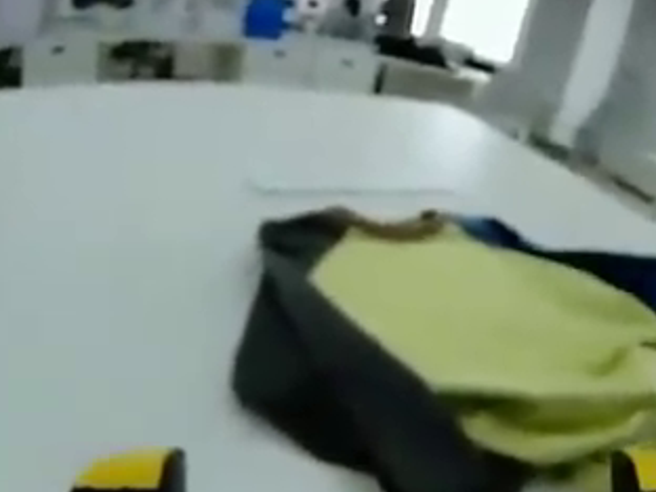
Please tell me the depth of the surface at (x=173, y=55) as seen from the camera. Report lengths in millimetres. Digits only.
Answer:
4310
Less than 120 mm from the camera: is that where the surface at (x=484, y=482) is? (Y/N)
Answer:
N
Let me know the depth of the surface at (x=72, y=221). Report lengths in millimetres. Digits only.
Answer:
368
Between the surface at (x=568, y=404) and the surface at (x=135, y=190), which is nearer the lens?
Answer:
surface at (x=568, y=404)
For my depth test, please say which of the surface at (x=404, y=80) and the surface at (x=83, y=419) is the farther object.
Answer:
surface at (x=404, y=80)
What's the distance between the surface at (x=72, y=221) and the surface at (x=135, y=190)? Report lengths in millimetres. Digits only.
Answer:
88
